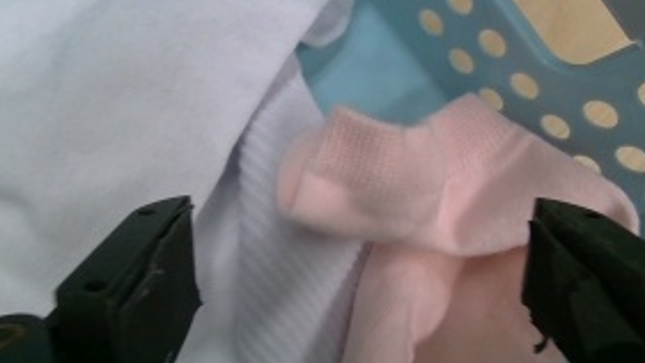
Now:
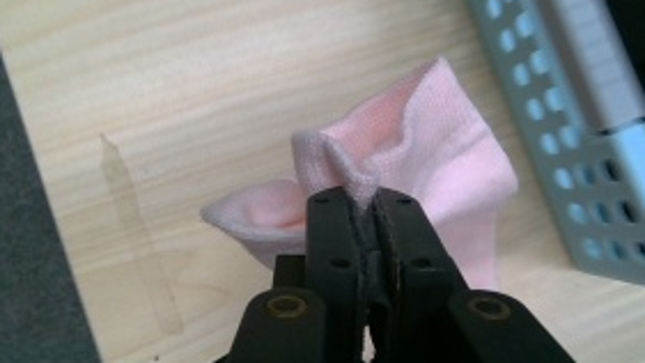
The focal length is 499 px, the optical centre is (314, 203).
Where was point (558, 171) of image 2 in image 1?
out of view
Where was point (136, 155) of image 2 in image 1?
out of view
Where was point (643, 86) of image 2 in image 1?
out of view
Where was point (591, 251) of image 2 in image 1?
out of view
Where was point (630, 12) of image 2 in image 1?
out of view
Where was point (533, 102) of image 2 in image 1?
out of view
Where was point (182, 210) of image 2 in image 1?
out of view
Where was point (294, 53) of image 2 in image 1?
out of view
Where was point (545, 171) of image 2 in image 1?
out of view
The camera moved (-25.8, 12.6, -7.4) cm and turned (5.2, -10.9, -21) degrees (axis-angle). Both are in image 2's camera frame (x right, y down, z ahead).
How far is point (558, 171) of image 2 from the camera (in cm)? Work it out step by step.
Match in image 1: out of view, so can't triangulate
Depth ≈ 19.9 cm
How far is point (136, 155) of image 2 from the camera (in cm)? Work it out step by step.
Match in image 1: out of view, so can't triangulate
Depth ≈ 21.3 cm
